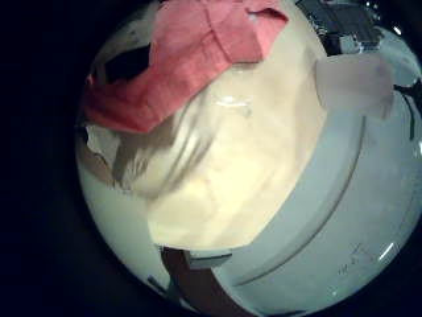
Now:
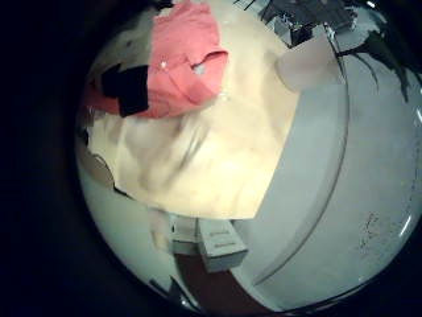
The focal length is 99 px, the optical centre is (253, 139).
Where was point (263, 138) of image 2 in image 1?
[281, 172]
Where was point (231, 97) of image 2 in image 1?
[252, 110]
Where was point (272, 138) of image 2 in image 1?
[291, 170]
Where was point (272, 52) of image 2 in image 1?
[312, 52]
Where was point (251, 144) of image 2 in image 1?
[265, 182]
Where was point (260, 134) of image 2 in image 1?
[280, 167]
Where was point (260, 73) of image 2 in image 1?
[298, 76]
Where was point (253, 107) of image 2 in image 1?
[281, 130]
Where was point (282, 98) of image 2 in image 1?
[314, 117]
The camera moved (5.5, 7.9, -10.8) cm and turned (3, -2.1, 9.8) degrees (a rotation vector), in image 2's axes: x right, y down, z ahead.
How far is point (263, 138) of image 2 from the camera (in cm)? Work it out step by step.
In image 1: (281, 172)
Lens distortion: small
With the camera's turn undone = (281, 172) rotated by (-3, 2.1, -9.8) degrees = (291, 173)
Shift in y = 173 − 138 = 35 px
Pixels from centre = 173 − 139 = 34 px
Depth = (focal length × move down − pixels from centre × move ahead) / shift = (99 × 7.9 − 34 × (-10.8)) / 35 = (782.1 − (-367.2)) / 35 = 1149.3 / 35 = 32.8 cm
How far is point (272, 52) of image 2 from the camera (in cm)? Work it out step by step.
In image 1: (312, 52)
Lens distortion: too large to triangulate
Depth by eye ≈ 30.7 cm
